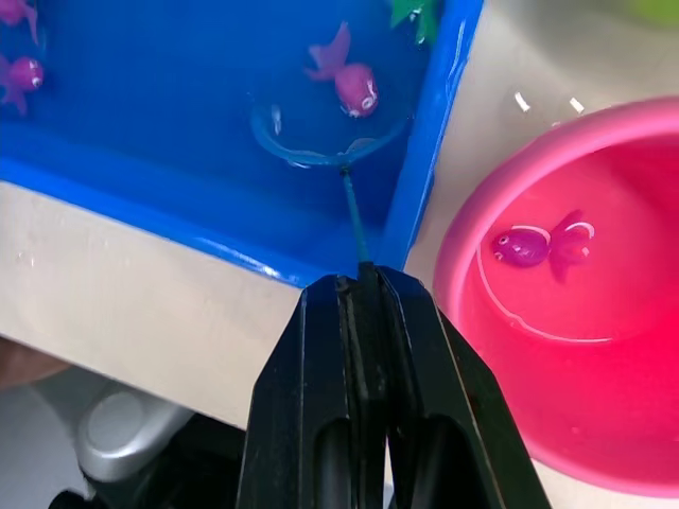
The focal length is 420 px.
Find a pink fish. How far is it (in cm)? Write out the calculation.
Pixel: (355, 89)
Endpoints: (326, 46), (362, 116)
Size in pixels = sqrt((362 - 326)**2 + (116 - 46)**2) = 79 px
True size ~ 3.5 cm
Distance from the camera = focal length * true size / size in pixels = 420 * 3.5 / 79 = 18.6 cm
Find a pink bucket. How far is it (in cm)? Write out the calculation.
Pixel: (637, 446)
Endpoints: (555, 128), (555, 469)
Size in pixels = 469 - 128 = 341 px
True size ~ 10.4 cm
Distance from the camera = focal length * true size / size in pixels = 420 * 10.4 / 341 = 12.8 cm
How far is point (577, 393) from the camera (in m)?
0.163
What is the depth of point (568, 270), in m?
0.189
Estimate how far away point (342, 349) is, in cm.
6.4
